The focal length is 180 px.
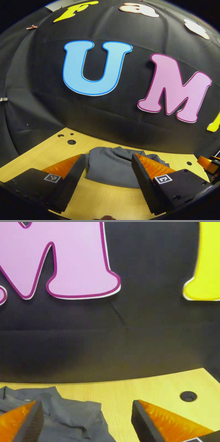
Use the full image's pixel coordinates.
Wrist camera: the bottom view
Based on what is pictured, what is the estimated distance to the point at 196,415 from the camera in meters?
0.392

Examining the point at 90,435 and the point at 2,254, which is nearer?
the point at 2,254

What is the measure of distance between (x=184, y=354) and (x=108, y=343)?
26.6cm

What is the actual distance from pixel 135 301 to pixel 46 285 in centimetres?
19.8

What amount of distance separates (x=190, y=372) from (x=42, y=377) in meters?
0.524

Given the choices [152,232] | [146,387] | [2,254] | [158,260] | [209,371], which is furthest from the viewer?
[209,371]

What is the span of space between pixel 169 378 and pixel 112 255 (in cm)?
48.0

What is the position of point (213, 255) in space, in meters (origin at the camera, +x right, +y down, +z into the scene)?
(0.265, -0.210, 0.351)

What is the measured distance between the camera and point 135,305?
403 mm

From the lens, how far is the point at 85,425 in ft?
1.173

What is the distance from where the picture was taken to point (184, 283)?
1.276 ft

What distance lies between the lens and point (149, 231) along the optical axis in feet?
1.016

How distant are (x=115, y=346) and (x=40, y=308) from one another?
0.721ft

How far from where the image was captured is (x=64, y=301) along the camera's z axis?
368mm

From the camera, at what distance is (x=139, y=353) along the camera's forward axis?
503 mm

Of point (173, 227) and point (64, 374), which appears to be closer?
point (173, 227)

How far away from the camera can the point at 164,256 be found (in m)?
0.345

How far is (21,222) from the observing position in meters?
0.254

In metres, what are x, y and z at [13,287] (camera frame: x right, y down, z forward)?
(-0.202, -0.108, 0.325)

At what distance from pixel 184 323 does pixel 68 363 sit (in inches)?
13.63

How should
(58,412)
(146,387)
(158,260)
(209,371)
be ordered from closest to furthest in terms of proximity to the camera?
(158,260) < (58,412) < (146,387) < (209,371)

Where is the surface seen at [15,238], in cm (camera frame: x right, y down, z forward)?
(-18.0, -21.0, 27.0)

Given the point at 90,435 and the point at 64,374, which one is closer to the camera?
the point at 90,435
